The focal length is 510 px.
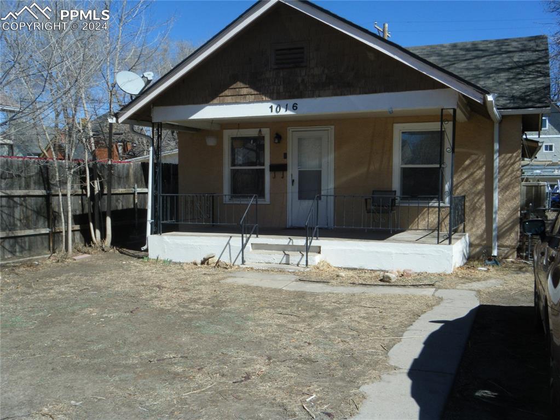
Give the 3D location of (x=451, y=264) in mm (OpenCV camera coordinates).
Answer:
(2851, 911, 8545)

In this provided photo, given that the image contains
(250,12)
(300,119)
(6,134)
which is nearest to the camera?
(6,134)

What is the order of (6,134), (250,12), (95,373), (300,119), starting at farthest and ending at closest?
(300,119), (250,12), (6,134), (95,373)

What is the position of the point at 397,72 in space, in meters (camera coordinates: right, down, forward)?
(1.98, -2.32, 8.62)

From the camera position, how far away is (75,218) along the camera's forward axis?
1122 centimetres

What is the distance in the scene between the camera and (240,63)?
971 cm

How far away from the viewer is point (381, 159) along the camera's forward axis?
34.9 ft

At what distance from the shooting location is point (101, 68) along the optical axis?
1117cm

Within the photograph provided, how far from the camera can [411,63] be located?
26.9 feet

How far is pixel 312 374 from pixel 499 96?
7438 mm

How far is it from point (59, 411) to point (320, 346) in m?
2.46

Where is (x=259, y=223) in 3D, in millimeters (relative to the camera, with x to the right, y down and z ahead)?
(-466, 315, 11813)

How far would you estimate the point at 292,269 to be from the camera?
362 inches

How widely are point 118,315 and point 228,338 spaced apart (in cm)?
177

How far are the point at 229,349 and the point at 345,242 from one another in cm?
448

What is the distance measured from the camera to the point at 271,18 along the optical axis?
9578mm

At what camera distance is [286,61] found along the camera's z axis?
938 centimetres

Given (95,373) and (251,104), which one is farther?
(251,104)

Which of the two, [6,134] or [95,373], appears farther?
[6,134]

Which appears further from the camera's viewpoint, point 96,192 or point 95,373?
point 96,192

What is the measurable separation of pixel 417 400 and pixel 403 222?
22.8 ft

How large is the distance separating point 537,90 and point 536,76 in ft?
1.94

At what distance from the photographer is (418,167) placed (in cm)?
1038
